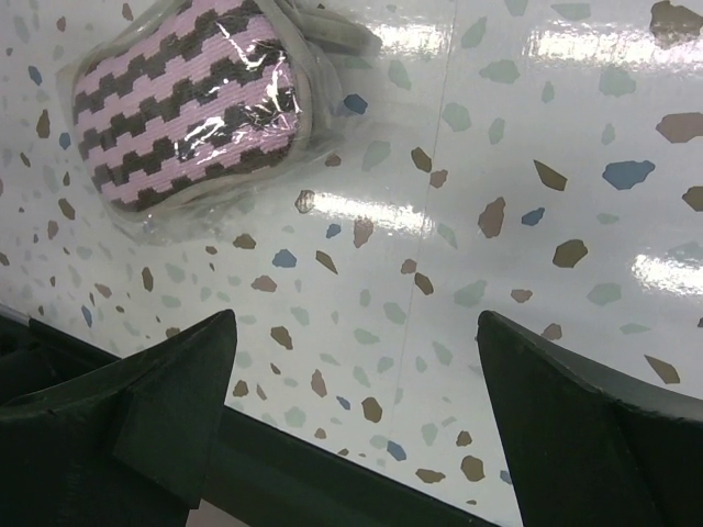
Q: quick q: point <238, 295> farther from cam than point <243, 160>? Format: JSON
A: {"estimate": true}
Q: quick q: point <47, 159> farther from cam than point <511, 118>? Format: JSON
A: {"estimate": true}
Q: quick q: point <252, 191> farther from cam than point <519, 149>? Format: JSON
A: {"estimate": true}
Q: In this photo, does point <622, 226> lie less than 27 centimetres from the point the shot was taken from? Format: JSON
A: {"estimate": true}
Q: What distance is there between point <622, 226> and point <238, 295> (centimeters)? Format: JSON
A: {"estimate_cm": 23.4}
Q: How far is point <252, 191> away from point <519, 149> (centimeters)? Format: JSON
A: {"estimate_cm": 15.9}
